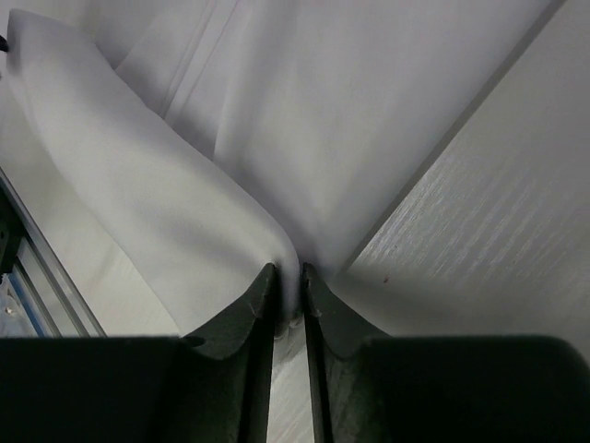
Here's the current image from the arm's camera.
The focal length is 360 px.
> Compare the depth of the surface at [92, 219] and the cloth @ [167, 212]. Which is farther?
a. the cloth @ [167, 212]
b. the surface at [92, 219]
b.
> Compare the depth of the surface at [499, 311] and the surface at [262, 112]. Which is farther?
a. the surface at [262, 112]
b. the surface at [499, 311]
a.
> Need depth of the surface at [305, 263] from the camera.
a. 0.149 m
b. 0.666 m
c. 0.315 m
d. 0.070 m
a.
> The surface at [98, 94] is how far from the camera?
a. 0.111 m
b. 0.176 m
b.
> Depth reading at the surface at [21, 159]?
a. 0.810 m
b. 0.497 m
c. 0.305 m
d. 0.187 m
c.
